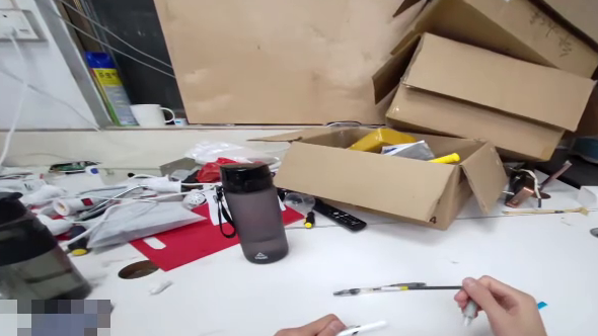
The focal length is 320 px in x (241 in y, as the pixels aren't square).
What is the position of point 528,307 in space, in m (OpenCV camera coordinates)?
(0.225, 0.184, 0.249)

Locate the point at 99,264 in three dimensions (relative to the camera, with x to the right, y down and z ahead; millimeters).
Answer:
(-330, 227, 639)

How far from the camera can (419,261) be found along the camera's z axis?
0.505 meters

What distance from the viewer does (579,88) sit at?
25.95 inches

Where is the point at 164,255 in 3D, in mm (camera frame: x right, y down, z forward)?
(-235, 215, 646)

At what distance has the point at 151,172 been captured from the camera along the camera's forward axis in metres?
0.988

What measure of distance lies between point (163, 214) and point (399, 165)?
0.481 metres

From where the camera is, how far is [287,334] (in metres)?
0.311

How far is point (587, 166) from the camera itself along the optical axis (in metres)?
0.840

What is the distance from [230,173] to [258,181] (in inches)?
1.58

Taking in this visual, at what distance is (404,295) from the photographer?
16.87 inches

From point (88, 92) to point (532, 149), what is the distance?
4.372 feet

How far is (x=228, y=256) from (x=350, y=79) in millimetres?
864

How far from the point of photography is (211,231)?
2.337ft

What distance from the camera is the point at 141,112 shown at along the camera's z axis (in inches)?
50.59

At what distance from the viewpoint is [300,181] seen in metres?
0.720

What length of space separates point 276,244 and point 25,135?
1495mm

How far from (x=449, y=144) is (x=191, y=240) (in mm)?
666
